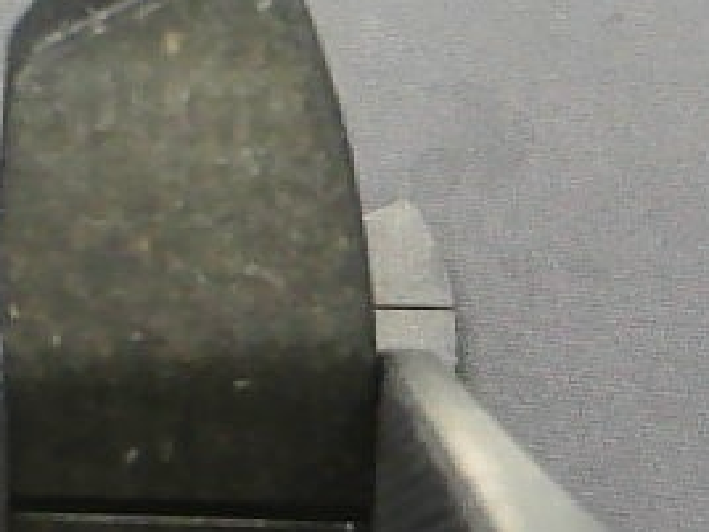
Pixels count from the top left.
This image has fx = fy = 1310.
The distance from the surface at (x=226, y=128) to the surface at (x=202, y=43) is 0.8 cm.
Taking depth into account, the surface at (x=141, y=281) and the surface at (x=355, y=287) are 2.0 cm apart.
The distance between the lens and the surface at (x=199, y=445) is 12.2 cm.
As far as I can tell, the surface at (x=355, y=287) is 12.4 cm from the camera.
